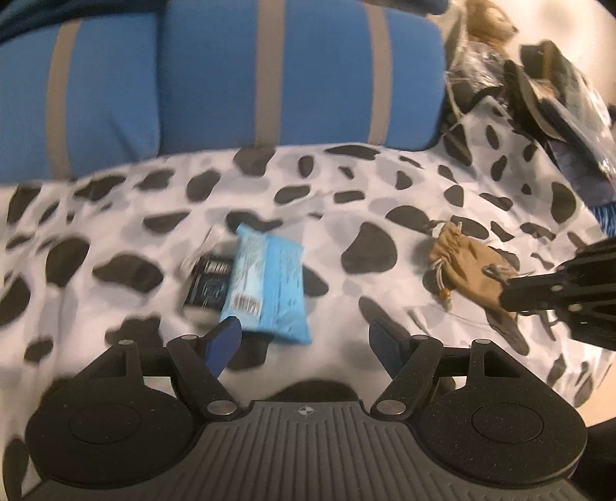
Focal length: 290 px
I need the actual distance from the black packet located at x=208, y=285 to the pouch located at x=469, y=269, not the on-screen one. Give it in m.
~0.283 m
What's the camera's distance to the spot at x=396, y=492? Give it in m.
~0.036 m
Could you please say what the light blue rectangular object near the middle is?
A small packet
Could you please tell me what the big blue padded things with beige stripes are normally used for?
They are normally used for leaning back on comfortably.
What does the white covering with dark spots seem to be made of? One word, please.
Fabric
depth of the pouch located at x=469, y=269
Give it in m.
~0.294 m
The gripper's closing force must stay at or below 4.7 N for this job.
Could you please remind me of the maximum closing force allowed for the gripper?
4.7 N
